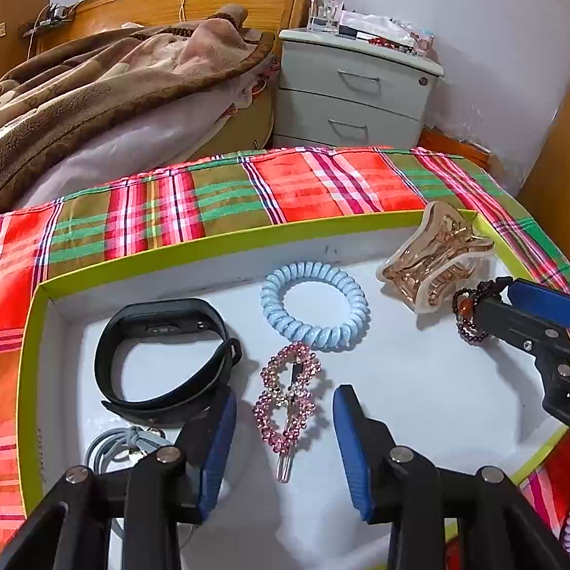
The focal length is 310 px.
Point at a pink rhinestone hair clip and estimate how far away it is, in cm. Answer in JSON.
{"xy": [294, 396], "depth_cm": 13.1}
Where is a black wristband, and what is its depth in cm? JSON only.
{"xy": [178, 315], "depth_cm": 13.2}
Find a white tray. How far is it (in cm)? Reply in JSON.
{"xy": [275, 551], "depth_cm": 9.5}
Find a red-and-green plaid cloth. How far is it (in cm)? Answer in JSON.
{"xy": [220, 205], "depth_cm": 19.6}
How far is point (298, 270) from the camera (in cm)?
16.7
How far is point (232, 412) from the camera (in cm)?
10.8
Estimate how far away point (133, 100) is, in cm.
33.9
